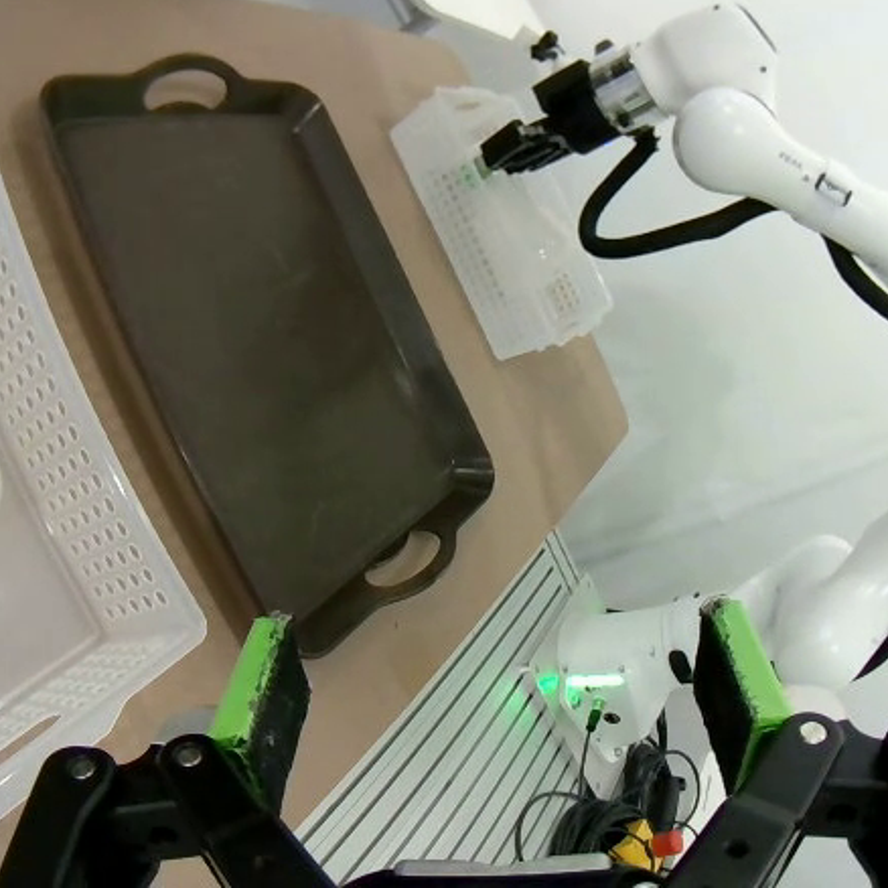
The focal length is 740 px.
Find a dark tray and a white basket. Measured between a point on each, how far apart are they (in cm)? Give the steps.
Dark tray: pixel (268, 315), depth ~ 50.3 cm
White basket: pixel (503, 228), depth ~ 70.3 cm
Gap in the image plane ~ 20.6 cm
Depth gap = 70.3 - 50.3 = 20.0 cm
Straight-line distance = sqrt(gap in the image plane**2 + depth gap**2) = sqrt(20.6**2 + 20.0**2) = 28.7 cm
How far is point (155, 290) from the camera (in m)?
0.42
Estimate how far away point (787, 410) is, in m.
1.57
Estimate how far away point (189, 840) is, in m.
0.09
